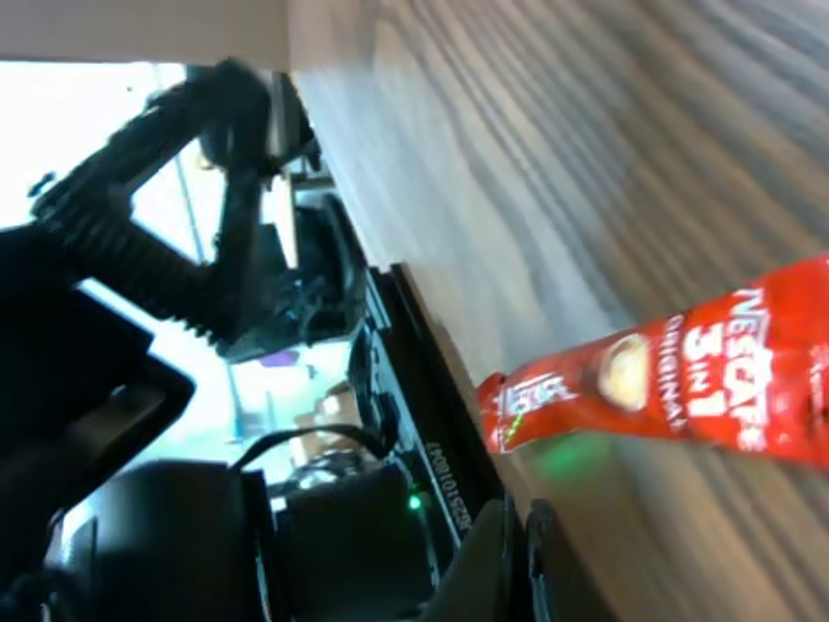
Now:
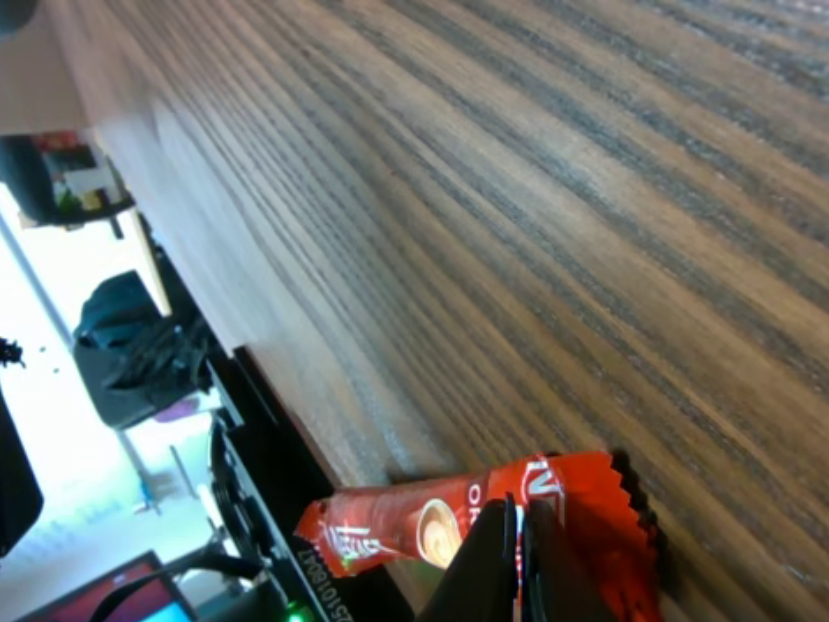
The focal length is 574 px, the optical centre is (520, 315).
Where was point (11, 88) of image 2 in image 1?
[240, 29]
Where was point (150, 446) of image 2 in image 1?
[249, 388]
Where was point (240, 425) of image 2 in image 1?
[387, 327]
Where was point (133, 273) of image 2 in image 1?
[273, 227]
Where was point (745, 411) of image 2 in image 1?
out of view
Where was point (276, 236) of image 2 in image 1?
[488, 134]
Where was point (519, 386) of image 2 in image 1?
[754, 229]
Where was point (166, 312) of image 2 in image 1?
[293, 266]
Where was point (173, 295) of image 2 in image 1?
[302, 252]
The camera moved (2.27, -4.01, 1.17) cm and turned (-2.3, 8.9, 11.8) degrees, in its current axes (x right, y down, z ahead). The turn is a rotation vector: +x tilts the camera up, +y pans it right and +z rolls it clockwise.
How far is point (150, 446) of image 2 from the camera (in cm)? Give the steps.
Same point in image 1: (249, 388)
Lens distortion: small
Corrected for the turn = (249, 388) rotated by (2.3, -8.9, -11.8) degrees = (154, 438)
Disparity in y = 438 - 446 = -8 px, too small to triangulate
Depth ~ 276.6 cm
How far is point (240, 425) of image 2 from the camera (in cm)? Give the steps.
Same point in image 1: (387, 327)
Lens distortion: small
Corrected for the turn = (387, 327) rotated by (2.3, -8.9, -11.8) degrees = (293, 342)
Disparity in y = 342 - 425 = -83 px
Pixels from centre = 342 - 315 = 27 px
Depth = (focal length * move down - pixels from centre * move ahead) / disparity = (574 * (-4.01) - 27 * 1.17) / (-83) = (-2301.74 - 31.59) / (-83) = -2333.33 / (-83) = 28.1 cm
